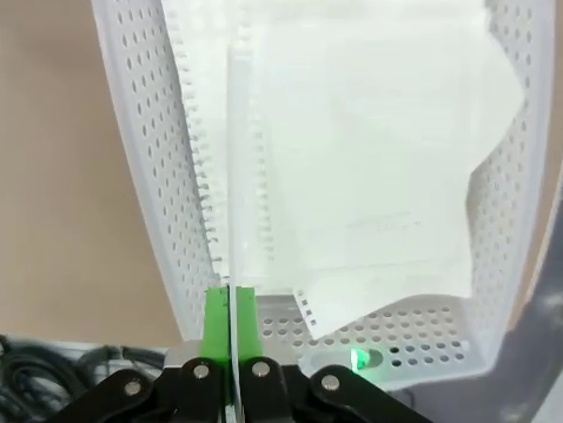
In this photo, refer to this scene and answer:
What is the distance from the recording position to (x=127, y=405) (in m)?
0.09

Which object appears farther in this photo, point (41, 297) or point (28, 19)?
point (41, 297)

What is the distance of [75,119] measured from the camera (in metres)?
0.27

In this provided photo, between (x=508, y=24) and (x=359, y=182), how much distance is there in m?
0.14

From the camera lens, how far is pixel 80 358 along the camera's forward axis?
616mm

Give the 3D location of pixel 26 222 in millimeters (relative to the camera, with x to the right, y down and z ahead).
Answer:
(-217, 9, 319)

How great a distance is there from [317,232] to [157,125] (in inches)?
5.13

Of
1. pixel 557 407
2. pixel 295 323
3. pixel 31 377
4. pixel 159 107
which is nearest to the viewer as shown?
pixel 159 107

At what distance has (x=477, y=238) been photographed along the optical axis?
280 mm

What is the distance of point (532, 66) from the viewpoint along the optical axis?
7.04 inches

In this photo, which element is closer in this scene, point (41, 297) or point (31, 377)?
point (41, 297)

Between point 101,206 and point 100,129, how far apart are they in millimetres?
62

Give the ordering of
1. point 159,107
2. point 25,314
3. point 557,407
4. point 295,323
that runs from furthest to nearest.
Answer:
point 557,407, point 25,314, point 295,323, point 159,107

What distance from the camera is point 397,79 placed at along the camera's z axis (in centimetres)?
23.5

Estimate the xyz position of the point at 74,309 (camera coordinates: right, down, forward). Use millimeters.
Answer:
(-192, 91, 360)

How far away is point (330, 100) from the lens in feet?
0.81

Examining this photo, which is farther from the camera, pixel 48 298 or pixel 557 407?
pixel 557 407

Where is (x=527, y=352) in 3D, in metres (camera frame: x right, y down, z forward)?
(1.053, 0.600, 1.552)

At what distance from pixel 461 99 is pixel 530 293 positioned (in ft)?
0.62

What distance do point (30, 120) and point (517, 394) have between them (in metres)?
2.13

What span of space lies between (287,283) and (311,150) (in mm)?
107

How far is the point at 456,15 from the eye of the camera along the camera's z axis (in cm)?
21.1

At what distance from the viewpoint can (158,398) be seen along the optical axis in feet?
0.32
